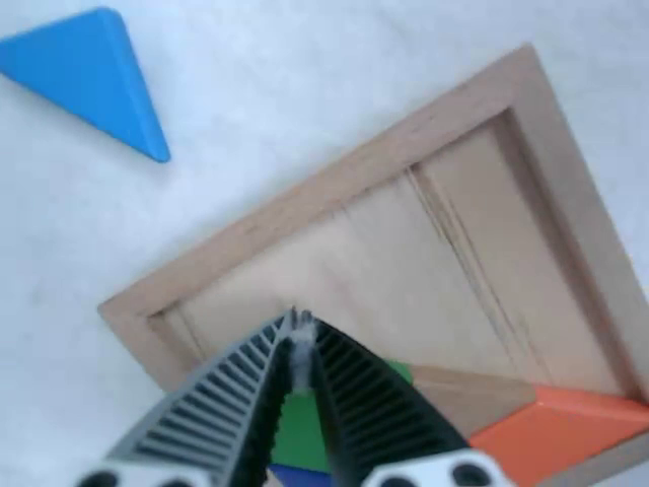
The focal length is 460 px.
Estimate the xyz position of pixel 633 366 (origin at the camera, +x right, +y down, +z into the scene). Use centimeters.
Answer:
(8.8, 3.5, 13.0)

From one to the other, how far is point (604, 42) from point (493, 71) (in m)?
0.03

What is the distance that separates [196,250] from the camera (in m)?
0.12

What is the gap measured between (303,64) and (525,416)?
111 millimetres

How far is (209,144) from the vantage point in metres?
0.12

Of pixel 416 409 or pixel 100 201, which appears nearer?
pixel 416 409

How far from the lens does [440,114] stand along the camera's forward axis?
0.365ft

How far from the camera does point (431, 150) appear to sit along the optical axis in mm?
114

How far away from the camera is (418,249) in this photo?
121 mm

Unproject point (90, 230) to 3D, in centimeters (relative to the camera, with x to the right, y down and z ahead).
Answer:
(-6.2, -0.4, 12.3)

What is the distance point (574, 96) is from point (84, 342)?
146 millimetres

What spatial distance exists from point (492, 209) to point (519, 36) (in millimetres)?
41

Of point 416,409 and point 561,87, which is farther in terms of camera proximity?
point 561,87

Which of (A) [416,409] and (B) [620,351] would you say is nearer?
(A) [416,409]

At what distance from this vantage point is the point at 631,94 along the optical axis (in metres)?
0.11

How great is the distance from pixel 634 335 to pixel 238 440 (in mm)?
111

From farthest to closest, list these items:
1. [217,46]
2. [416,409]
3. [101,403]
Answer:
[101,403]
[217,46]
[416,409]

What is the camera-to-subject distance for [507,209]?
118mm

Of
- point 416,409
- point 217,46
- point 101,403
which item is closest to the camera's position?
point 416,409

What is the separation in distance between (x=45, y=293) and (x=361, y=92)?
0.10 metres

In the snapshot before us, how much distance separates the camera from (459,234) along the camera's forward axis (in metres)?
0.12

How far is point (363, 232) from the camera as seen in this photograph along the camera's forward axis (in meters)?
0.12

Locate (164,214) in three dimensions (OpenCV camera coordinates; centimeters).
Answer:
(-4.2, -0.8, 12.1)
